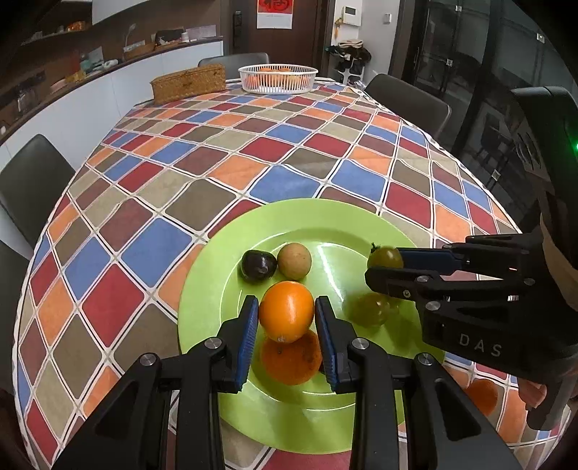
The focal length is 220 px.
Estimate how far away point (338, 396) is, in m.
0.126
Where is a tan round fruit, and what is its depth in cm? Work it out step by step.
Pixel: (294, 260)
Endpoints: (277, 261), (311, 261)
Apparent span = 311 - 277 = 34 px
True span ≈ 2.7 cm
Depth = focal length · true span / apparent span = 220 · 2.7 / 34 = 17.5 cm
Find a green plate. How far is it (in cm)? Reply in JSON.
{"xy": [216, 289], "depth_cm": 16.5}
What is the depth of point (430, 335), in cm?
7.4
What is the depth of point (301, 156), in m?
0.314
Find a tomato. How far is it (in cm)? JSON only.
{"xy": [384, 256], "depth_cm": 14.5}
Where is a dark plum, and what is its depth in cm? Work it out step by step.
Pixel: (258, 266)
Endpoints: (239, 266), (277, 266)
Apparent span = 277 - 239 = 38 px
True span ≈ 2.9 cm
Depth = focal length · true span / apparent span = 220 · 2.9 / 38 = 16.8 cm
